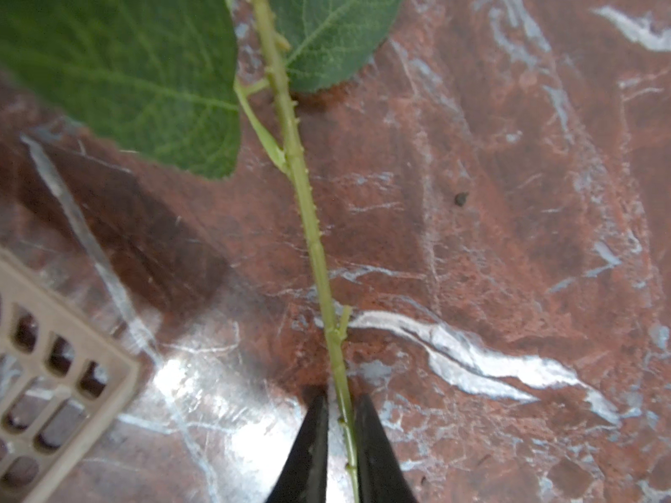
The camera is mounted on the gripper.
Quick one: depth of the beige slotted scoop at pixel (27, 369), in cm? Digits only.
8.3
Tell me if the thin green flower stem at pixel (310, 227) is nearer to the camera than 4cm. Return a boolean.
False
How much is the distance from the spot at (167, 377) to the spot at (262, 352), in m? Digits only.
0.031
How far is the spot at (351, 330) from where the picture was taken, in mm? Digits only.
94
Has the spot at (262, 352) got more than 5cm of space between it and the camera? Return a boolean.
True
